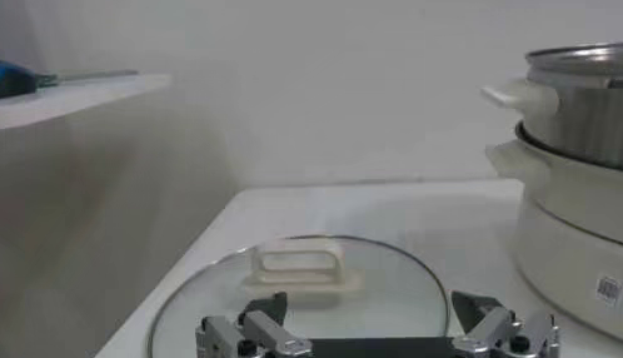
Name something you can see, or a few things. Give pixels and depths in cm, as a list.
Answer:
- cover (300, 282): 38.3 cm

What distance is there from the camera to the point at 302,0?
0.65m

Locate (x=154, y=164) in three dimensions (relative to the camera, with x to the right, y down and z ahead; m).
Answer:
(-0.283, -0.025, 0.778)

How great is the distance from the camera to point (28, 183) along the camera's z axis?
0.83 m

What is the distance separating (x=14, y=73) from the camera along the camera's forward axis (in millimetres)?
421

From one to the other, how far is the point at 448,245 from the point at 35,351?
978 millimetres

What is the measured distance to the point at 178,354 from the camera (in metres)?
0.35

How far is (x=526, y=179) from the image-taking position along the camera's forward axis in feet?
1.13

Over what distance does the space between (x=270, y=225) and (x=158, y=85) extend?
0.836ft

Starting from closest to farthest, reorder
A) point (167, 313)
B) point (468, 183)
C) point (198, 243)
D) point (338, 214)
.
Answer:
point (167, 313), point (198, 243), point (338, 214), point (468, 183)

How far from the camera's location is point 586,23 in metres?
0.59

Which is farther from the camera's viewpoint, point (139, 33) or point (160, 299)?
point (139, 33)

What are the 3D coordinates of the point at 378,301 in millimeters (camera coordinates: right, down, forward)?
(66, 120, 394)

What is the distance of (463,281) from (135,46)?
2.070 feet

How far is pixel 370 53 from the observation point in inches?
26.01

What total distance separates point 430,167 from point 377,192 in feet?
0.35

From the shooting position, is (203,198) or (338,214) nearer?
(338,214)

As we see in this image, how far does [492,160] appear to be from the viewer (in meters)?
0.37
